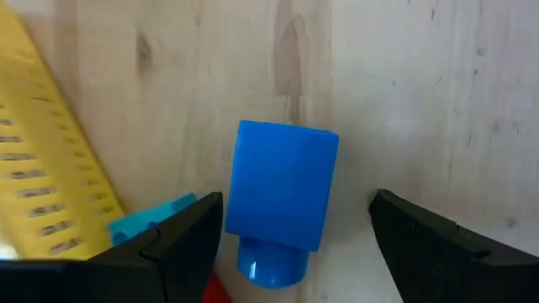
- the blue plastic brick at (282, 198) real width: 0.031 m.
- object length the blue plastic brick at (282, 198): 0.056 m.
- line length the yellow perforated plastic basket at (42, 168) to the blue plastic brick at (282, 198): 0.092 m.
